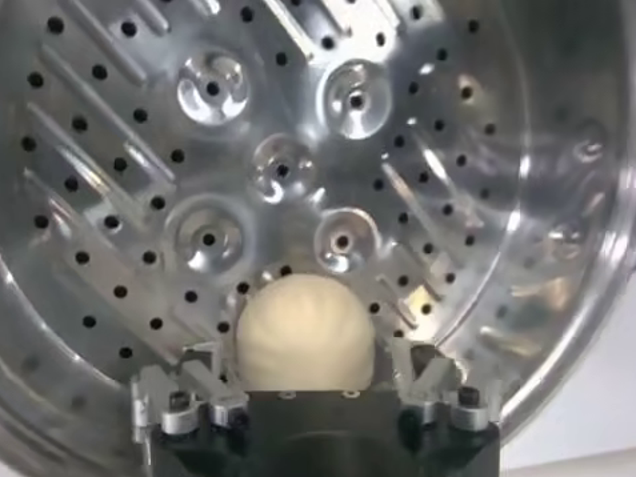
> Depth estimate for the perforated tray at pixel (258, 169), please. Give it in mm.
About 222 mm
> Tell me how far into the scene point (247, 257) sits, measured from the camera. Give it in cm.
About 23.0 cm
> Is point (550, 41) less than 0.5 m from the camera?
Yes
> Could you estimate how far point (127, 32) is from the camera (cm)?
About 19.1 cm
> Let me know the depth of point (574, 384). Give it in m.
About 0.512 m
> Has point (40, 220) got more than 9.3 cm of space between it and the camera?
Yes
